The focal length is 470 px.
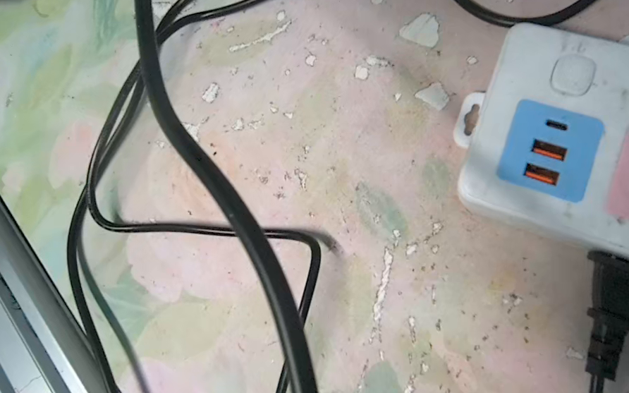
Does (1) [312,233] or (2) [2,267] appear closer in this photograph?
(1) [312,233]

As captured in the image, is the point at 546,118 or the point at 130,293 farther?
the point at 130,293

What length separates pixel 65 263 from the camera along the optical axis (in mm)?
295

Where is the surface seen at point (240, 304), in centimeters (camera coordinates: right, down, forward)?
(-3.9, 5.3, 25.5)

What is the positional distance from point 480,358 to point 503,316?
0.02m

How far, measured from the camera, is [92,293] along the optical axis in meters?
0.28

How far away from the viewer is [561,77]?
0.633 feet

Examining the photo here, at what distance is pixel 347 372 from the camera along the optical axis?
232 millimetres

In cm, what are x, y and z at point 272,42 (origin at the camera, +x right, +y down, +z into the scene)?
(-2.4, -8.4, 27.5)

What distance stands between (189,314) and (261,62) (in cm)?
13.8

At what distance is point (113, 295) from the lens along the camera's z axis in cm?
28.0

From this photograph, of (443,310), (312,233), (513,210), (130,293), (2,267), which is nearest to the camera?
(513,210)

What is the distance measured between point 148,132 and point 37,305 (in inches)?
4.63

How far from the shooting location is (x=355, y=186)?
0.25m

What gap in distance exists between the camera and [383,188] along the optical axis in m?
0.24

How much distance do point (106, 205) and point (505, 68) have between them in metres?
0.23

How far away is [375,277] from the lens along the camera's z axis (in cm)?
23.5

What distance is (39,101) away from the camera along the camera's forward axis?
1.062 feet

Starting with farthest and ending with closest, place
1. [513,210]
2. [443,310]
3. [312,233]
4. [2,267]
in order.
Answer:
[2,267] > [312,233] > [443,310] > [513,210]

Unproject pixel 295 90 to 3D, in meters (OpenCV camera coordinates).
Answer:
(-0.010, -0.055, 0.265)

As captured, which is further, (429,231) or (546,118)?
(429,231)

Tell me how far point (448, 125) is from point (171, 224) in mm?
160

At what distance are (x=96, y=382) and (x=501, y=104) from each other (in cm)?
25.3
